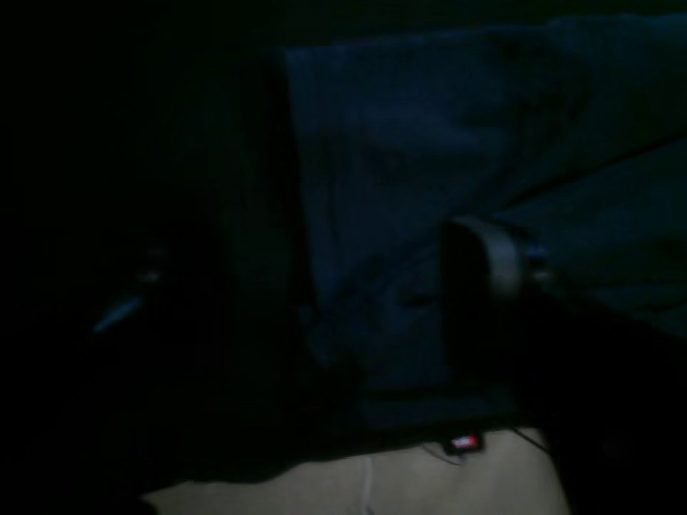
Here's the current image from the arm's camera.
What's the distance from my viewpoint to the spot at pixel <414, 474>?

Roughly 967 mm.

Does the spot at pixel <426, 181> lie beyond 100 mm of the camera? Yes or no?

yes

Please tell me the depth of the spot at pixel <604, 89> as seen from the camera.

Somewhere near 184 mm.

